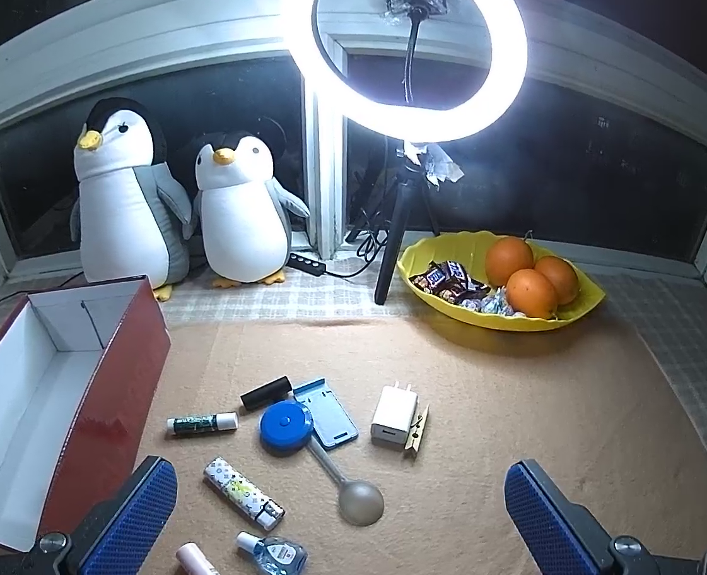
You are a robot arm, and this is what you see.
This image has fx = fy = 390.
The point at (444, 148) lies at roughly 57 cm from the camera.
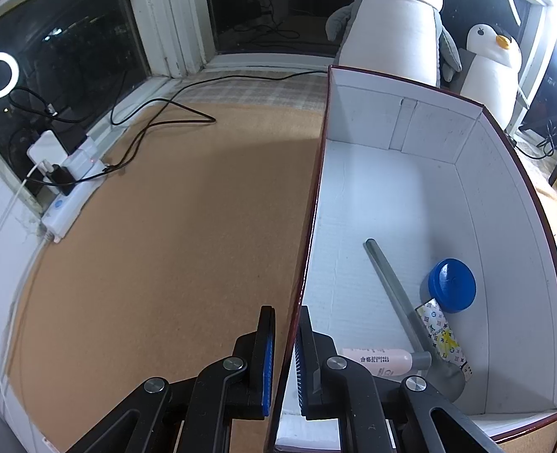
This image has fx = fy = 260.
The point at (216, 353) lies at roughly 18 cm from the camera.
